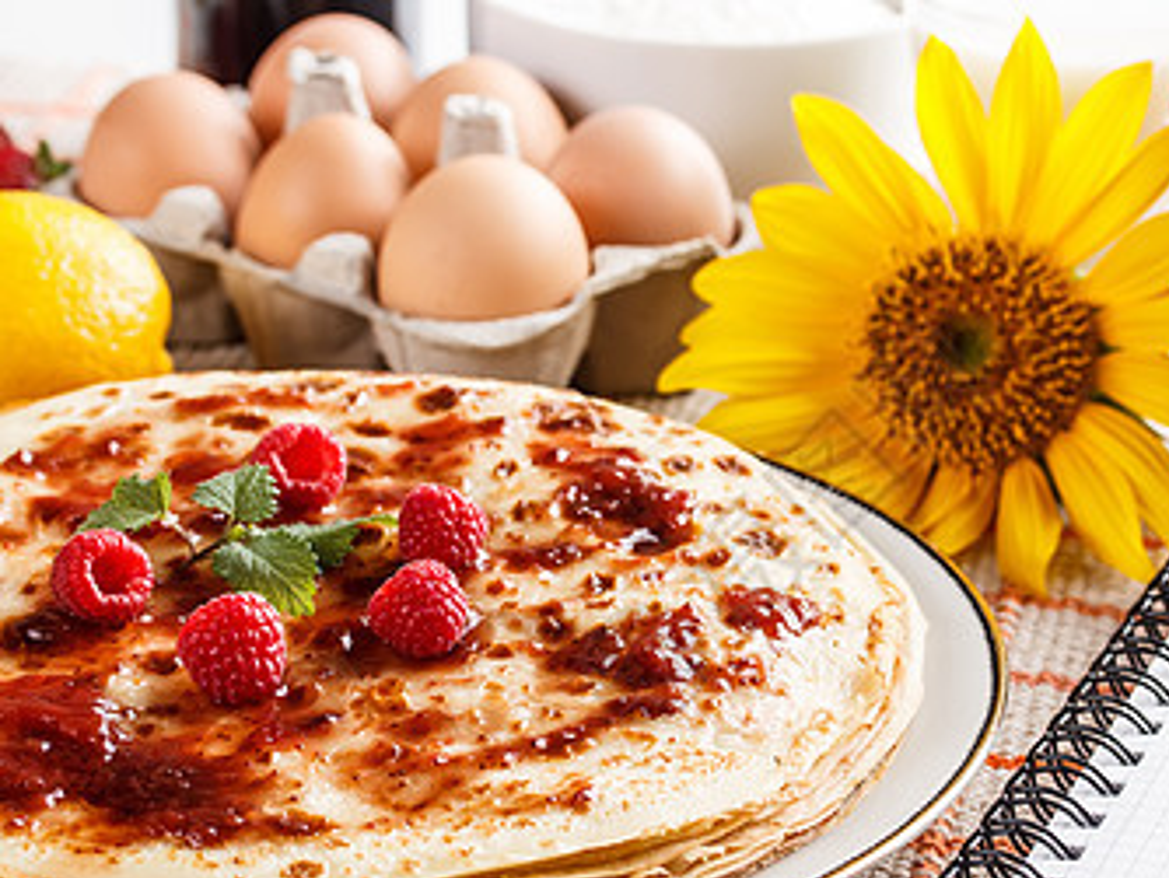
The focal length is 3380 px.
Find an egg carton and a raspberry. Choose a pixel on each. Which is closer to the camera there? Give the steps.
Egg carton: pixel (397, 341), depth ≈ 73.7 cm
Raspberry: pixel (232, 648), depth ≈ 57.8 cm
Depths: 57.8 < 73.7
Closer: raspberry
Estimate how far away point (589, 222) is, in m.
0.760
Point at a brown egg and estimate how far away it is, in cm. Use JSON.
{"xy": [481, 243], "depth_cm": 72.6}
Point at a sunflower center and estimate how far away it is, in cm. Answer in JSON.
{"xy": [978, 351], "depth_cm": 69.1}
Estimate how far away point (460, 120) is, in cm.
75.4
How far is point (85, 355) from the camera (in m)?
0.705
